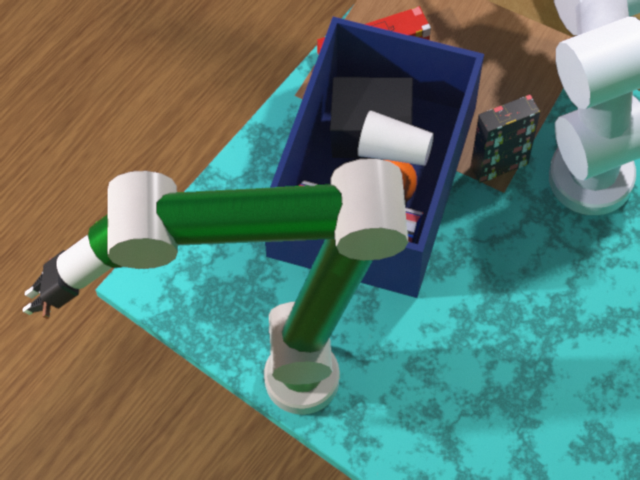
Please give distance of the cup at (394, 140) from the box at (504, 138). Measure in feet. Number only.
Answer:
0.6
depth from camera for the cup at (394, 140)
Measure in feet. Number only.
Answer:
8.0
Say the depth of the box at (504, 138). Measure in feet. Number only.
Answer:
8.2
